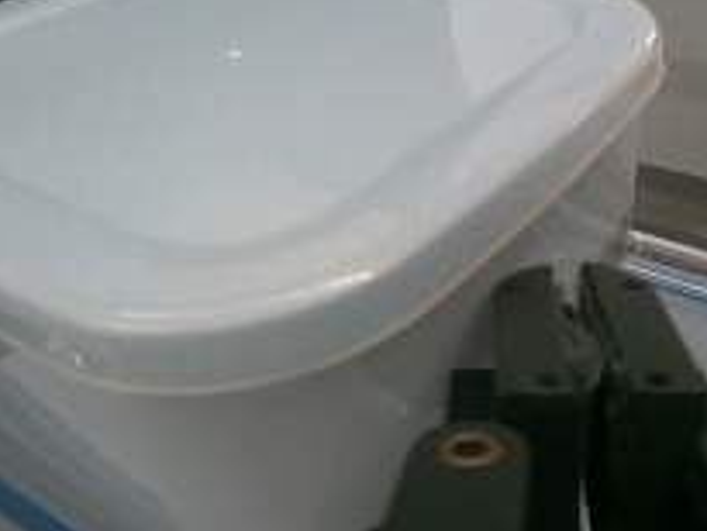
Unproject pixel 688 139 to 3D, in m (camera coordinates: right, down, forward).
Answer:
(0.743, -0.285, 1.576)

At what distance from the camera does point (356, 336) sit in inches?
3.03

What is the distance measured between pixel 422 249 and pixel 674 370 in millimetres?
30

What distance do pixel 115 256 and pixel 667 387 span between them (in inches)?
2.28

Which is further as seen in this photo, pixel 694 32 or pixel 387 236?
pixel 694 32

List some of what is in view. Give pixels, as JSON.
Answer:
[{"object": "white lid", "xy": [201, 132]}]

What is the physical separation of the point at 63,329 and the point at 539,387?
4.6 centimetres

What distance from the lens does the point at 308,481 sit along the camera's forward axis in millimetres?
97

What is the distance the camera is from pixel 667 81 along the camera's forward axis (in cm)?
151.9

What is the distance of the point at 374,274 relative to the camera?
76 mm

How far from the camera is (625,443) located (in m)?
0.07

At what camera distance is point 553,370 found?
0.08 m

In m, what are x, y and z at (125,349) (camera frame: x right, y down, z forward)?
(-0.021, 0.008, 0.075)

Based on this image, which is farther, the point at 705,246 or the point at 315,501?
the point at 705,246

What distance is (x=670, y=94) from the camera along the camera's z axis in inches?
60.39

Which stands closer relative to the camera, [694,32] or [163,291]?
[163,291]

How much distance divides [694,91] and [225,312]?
5.381ft

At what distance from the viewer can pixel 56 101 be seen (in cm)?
12.7
